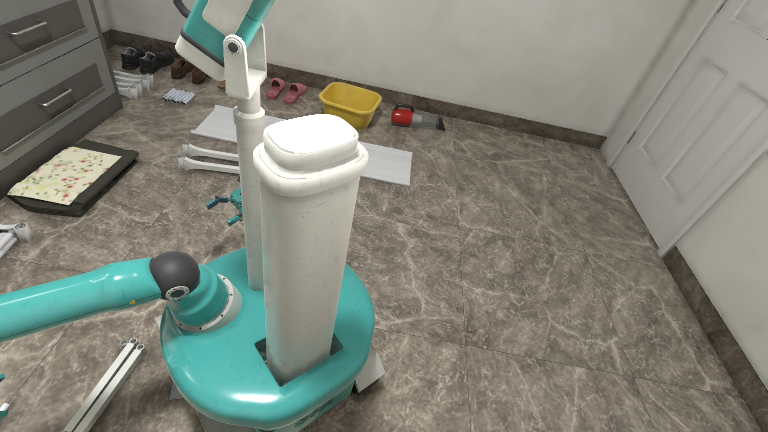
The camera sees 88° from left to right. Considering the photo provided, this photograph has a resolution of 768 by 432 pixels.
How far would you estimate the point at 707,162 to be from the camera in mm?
1948

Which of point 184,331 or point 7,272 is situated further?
point 7,272

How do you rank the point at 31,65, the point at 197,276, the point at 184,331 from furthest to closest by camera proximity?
the point at 31,65 → the point at 184,331 → the point at 197,276

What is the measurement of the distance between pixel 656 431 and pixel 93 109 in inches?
111.02

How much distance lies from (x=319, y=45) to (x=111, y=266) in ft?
7.26

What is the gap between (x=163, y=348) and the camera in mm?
946

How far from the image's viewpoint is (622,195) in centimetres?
249.4

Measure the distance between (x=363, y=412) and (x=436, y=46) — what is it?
220.4 centimetres

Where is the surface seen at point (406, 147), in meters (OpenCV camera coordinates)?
(0.140, -0.425, 2.455)

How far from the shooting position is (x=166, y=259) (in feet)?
2.79

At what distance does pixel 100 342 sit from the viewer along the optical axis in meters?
1.26

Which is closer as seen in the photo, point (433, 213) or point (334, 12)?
point (433, 213)

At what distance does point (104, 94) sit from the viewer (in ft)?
6.77

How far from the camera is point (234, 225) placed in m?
1.73

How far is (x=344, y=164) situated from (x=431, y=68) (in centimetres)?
228.8

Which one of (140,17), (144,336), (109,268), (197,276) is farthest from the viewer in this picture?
(140,17)

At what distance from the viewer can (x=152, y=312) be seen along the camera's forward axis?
53.82 inches

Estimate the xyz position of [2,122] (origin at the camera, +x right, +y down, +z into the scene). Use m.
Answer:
(-1.488, -0.365, 1.543)

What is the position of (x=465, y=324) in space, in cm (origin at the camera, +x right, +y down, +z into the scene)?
(32.2, 42.9, 156.3)

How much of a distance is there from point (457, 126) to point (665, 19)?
133.9cm

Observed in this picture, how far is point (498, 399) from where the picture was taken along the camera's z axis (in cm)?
135.9

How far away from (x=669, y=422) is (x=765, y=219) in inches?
36.00

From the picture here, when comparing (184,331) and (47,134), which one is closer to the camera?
(184,331)
